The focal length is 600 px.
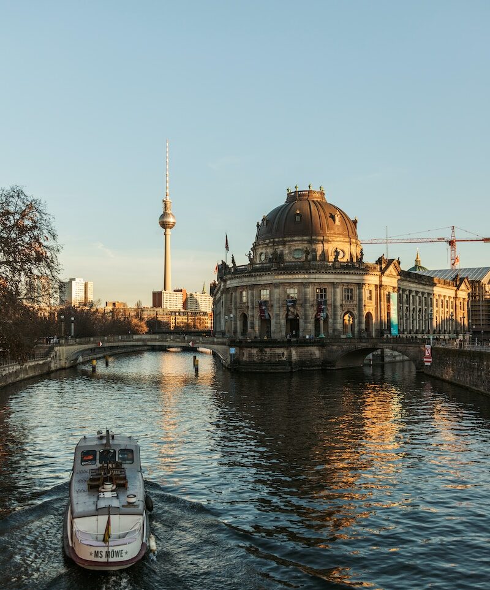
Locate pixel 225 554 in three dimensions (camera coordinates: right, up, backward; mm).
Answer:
(-809, -10894, -25141)

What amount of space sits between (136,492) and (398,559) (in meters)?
11.2

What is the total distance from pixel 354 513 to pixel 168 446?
1870cm

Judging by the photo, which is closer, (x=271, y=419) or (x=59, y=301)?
(x=271, y=419)

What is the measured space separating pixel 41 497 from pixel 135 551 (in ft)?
39.0

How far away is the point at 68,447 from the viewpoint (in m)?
44.2

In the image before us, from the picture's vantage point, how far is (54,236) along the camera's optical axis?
2517 inches

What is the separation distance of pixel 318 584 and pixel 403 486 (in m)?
13.4

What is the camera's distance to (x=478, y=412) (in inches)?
2263

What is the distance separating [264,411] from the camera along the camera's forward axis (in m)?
60.2

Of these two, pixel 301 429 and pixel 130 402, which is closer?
pixel 301 429

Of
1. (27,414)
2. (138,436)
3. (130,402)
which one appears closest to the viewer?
(138,436)

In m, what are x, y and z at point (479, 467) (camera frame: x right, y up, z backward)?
(15.00, -10.99, -38.28)

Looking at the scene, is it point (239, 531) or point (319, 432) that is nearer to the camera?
point (239, 531)

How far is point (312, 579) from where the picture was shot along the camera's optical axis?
2297 centimetres

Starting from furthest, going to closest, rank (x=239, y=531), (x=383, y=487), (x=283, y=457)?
(x=283, y=457) → (x=383, y=487) → (x=239, y=531)

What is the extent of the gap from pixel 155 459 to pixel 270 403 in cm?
2611

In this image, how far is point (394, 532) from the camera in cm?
2762

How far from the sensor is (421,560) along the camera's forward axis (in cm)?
2475

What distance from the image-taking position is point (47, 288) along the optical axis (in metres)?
63.6

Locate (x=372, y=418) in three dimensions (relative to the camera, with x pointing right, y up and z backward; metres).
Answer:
(11.85, -11.48, -55.59)

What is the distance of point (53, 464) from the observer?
39219mm

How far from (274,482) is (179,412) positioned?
2791cm
